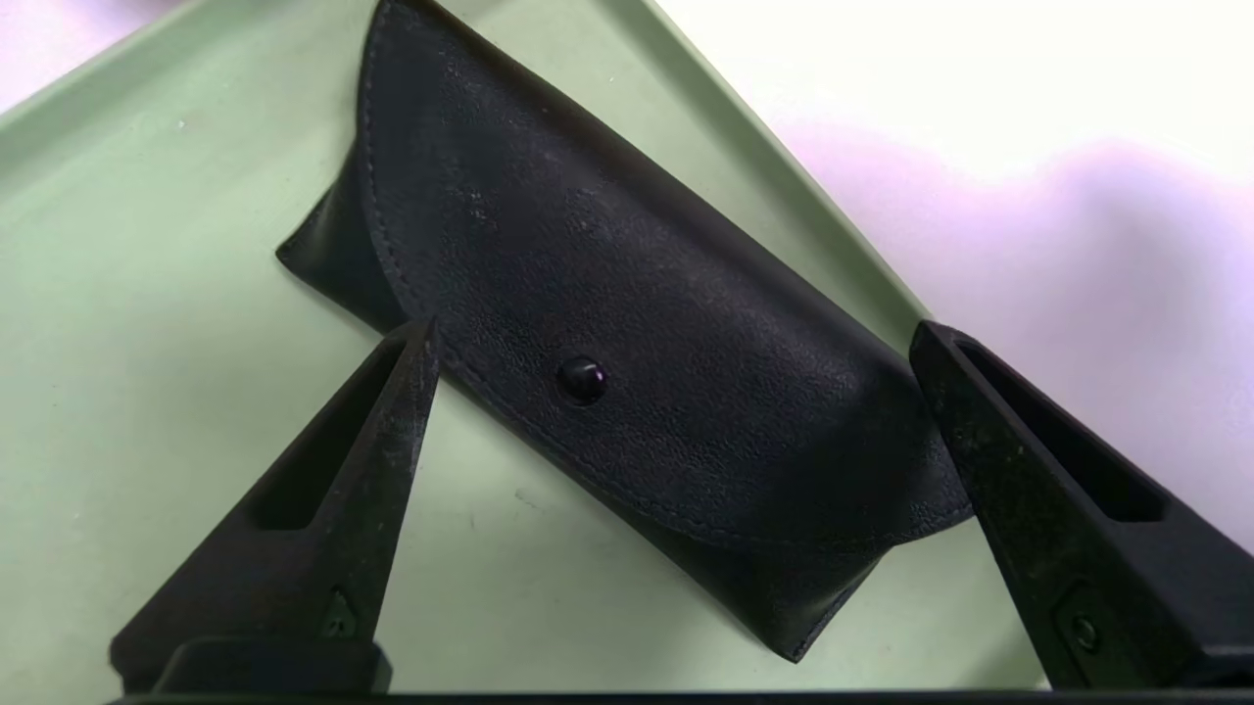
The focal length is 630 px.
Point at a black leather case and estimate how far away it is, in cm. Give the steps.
Pixel: (498, 218)
Edge pixels: (358, 126), (891, 545)
Span in pixels = sqrt((891 - 358)^2 + (545 - 126)^2) = 678 px
Physical span ≈ 14.5 cm
Depth = focal length * physical span / span in pixels = 630 * 14.5 / 678 = 13.5 cm
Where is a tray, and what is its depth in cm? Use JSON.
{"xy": [176, 353], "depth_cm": 16.1}
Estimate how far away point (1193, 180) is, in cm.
18.5
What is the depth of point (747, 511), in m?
0.132
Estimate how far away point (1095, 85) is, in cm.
18.7
